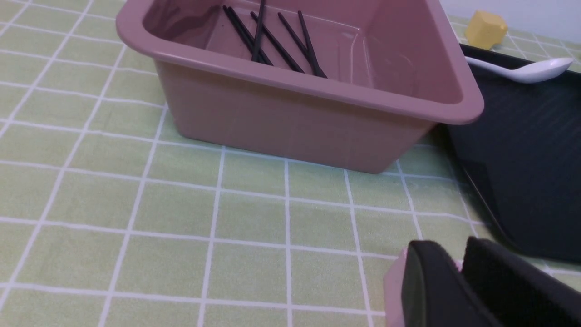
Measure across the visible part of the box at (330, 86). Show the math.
Actual span ~ 21.4 cm
Edge pixels: (162, 86), (477, 86)
Span in the image = 477 - 162 = 315 px
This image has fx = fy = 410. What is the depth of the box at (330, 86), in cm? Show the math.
Distance = focal length * actual span / span in the image = 410 * 21.4 / 315 = 27.9 cm
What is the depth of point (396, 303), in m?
0.252
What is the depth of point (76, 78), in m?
0.338
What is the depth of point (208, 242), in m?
0.260
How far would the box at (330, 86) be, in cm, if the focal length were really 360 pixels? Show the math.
Distance = focal length * actual span / span in the image = 360 * 21.4 / 315 = 24.5 cm
